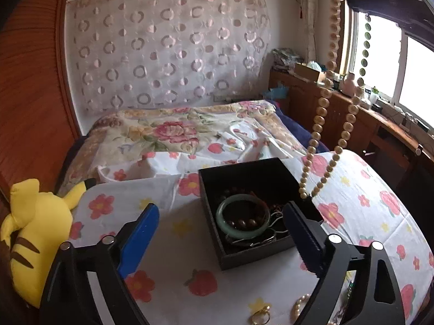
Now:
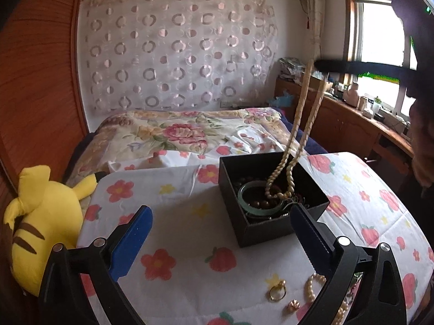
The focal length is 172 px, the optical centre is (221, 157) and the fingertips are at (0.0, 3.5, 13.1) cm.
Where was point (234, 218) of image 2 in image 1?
[214, 239]
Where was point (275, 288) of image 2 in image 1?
[258, 313]
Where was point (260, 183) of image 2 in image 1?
[244, 197]
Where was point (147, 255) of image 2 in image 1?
[128, 275]
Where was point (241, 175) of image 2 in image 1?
[225, 186]
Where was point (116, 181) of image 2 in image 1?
[97, 196]
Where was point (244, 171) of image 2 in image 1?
[227, 182]
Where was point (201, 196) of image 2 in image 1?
[182, 210]
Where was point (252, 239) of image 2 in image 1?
[234, 262]
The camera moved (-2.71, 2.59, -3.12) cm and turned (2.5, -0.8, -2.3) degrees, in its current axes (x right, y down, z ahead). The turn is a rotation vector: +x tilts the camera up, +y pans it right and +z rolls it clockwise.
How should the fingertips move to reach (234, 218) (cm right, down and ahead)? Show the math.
In image 1: (214, 239)
Lens distortion: too large to triangulate
Depth by eye ≈ 21.1 cm
Right of the camera ≈ 1.7 cm
Down from the camera ≈ 7.8 cm
From the fingertips = (right, down, depth) − fingertips = (1.7, 7.8, 21.1) − (0.0, 3.5, 13.1) = (1.7, 4.3, 8.0) cm
If I closed now, would that point be between the fingertips? no
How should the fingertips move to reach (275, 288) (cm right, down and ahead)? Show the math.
In image 1: (258, 313)
Lens distortion: too large to triangulate
Depth by eye ≈ 15.1 cm
Right of the camera ≈ 6.3 cm
Down from the camera ≈ 15.4 cm
From the fingertips = (right, down, depth) − fingertips = (6.3, 15.4, 15.1) − (0.0, 3.5, 13.1) = (6.3, 11.9, 2.0) cm
If I closed now, would that point be between the fingertips? no
